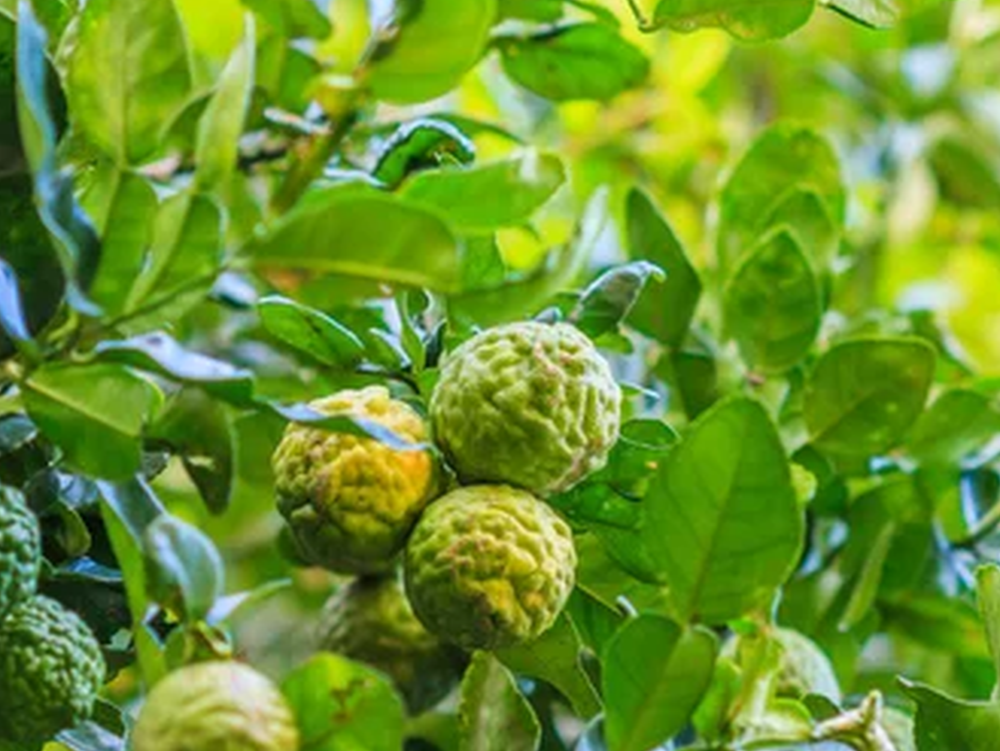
farther object (the point at (694, 518) | the bergamot fruit located at (354, 481)): the bergamot fruit located at (354, 481)
the green citrus fruit located at (527, 408) camera depth: 0.818 meters
the point at (268, 25)-to-point at (907, 372) depth gap: 0.260 meters
